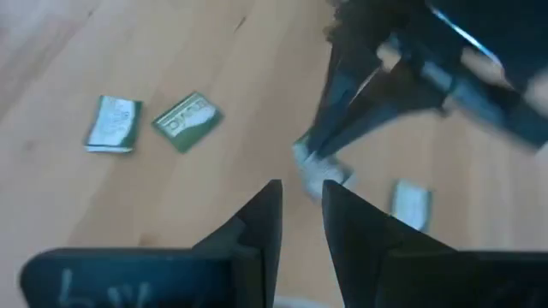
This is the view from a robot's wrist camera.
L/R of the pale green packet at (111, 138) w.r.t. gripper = left
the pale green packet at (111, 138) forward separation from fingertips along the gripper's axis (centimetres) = 13
